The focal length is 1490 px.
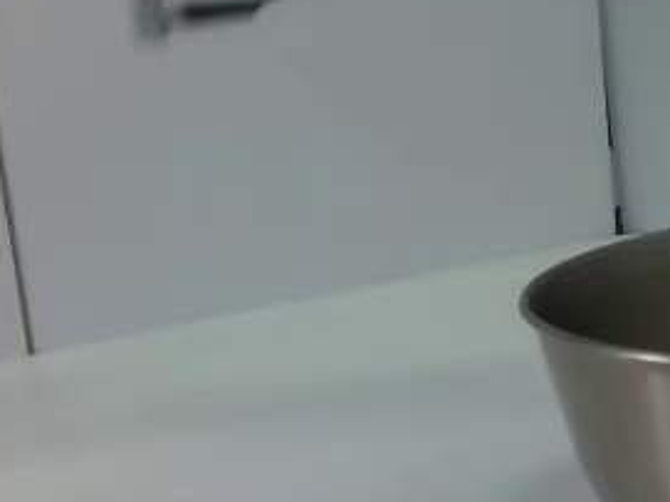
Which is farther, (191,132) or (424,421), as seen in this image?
(191,132)

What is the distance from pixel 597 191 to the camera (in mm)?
1001

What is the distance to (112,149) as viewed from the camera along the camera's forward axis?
878 mm

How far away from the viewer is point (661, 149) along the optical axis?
3.156ft

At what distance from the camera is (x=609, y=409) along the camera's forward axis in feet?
1.155

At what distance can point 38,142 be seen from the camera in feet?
2.828

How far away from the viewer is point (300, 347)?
81.5cm

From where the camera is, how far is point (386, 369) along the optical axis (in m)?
0.738

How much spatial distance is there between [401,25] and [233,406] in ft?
1.062

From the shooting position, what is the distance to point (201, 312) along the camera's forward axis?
913 millimetres

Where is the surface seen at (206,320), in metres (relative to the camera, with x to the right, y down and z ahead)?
(-0.076, 0.042, 0.914)

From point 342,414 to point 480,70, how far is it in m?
0.359

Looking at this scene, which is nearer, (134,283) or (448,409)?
(448,409)

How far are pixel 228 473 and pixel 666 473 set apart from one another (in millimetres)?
284

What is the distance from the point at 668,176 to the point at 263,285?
10.70 inches

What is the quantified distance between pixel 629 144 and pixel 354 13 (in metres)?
0.212

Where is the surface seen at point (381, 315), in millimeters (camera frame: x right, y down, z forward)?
(27, 37, 872)

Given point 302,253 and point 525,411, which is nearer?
point 525,411

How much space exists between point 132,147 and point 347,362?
20.7 centimetres

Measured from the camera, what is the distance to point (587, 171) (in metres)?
0.997

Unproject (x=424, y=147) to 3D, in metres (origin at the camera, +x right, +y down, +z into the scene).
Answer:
(0.056, -0.066, 0.949)
